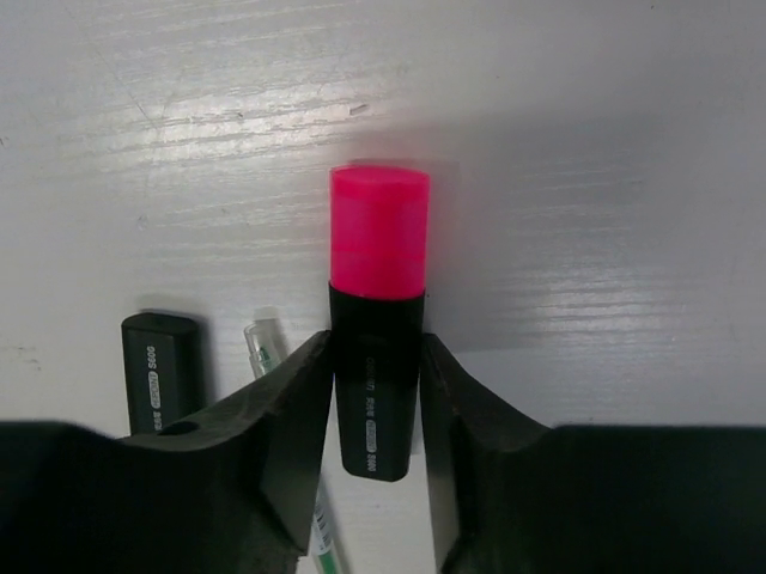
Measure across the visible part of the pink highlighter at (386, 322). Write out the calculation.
Actual span ≈ 2.6 cm
Edges: (331, 322), (421, 323)
Span in pixels = √((421 − 331)² + (323 − 322)²) = 90 px
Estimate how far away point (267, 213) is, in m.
0.136
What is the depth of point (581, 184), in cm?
12.6
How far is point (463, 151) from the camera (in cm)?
12.5
